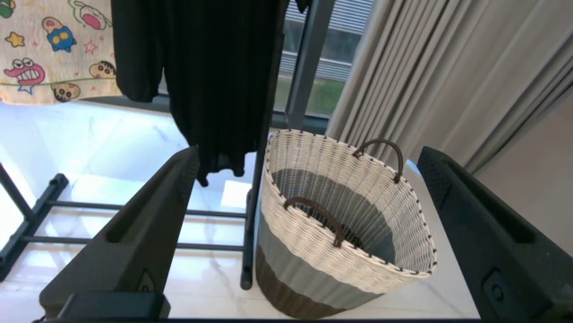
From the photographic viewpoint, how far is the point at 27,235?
90.0cm

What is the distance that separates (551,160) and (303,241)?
120.6 cm

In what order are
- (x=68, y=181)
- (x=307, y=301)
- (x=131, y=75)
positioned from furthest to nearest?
(x=68, y=181) → (x=307, y=301) → (x=131, y=75)

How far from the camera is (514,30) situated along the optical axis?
1.147 metres

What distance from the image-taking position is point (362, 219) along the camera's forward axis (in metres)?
0.955

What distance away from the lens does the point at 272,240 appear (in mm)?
752

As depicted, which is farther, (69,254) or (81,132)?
(81,132)

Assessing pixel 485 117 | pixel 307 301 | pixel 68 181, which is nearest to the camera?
pixel 307 301

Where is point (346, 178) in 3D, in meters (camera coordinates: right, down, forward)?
(0.196, 0.045, 0.911)

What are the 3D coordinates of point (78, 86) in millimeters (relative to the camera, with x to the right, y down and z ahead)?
(-417, -157, 576)

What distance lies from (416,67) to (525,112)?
0.663 metres

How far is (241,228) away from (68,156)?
0.764m

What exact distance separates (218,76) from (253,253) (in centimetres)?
63.8

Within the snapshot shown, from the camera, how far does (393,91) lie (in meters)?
1.198

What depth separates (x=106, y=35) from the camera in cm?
56.9

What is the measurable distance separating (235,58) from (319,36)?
2.502 feet

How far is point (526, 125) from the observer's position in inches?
53.22

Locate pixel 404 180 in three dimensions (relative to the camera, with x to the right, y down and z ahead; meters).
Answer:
(0.331, 0.047, 0.797)

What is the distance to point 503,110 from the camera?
1.326 meters

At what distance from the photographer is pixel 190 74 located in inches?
21.95

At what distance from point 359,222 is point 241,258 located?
42.4cm

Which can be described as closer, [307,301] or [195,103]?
[195,103]

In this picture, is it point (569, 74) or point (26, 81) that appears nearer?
point (26, 81)
